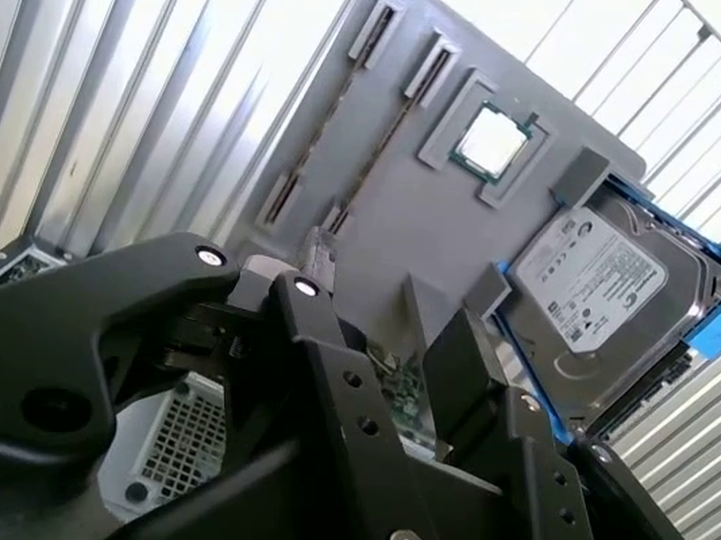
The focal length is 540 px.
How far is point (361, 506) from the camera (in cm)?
6.5
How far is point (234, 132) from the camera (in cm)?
32.2
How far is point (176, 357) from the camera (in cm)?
9.6
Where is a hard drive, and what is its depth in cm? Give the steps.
Pixel: (615, 285)
Opposite edges: (538, 382), (679, 228)
Span in pixels = sqrt((679 - 538)**2 + (382 - 228)**2) = 209 px
Physical span ~ 10.1 cm
Depth = focal length * physical span / span in pixels = 540 * 10.1 / 209 = 26.1 cm
